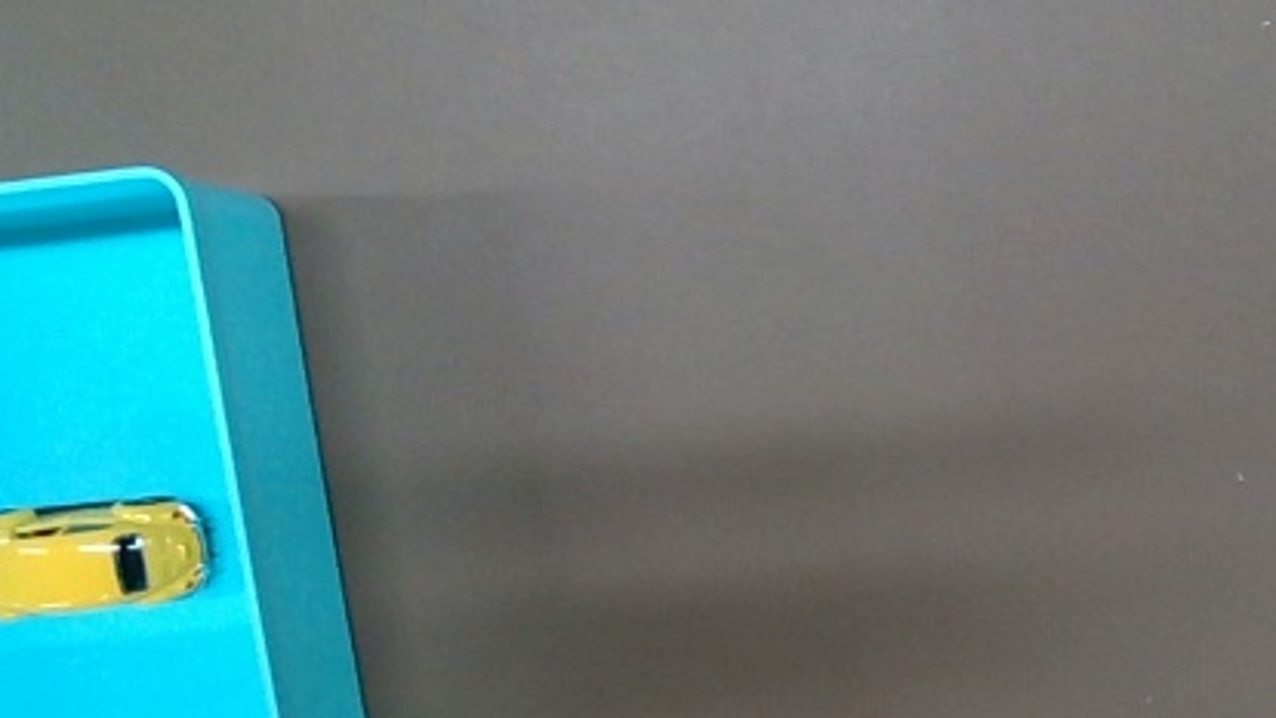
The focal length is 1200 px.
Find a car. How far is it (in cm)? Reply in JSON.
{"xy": [84, 565], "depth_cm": 49.2}
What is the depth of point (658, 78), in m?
0.507
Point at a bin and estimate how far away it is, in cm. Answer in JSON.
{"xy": [288, 497], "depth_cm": 46.3}
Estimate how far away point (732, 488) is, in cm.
53.2
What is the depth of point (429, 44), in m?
0.505
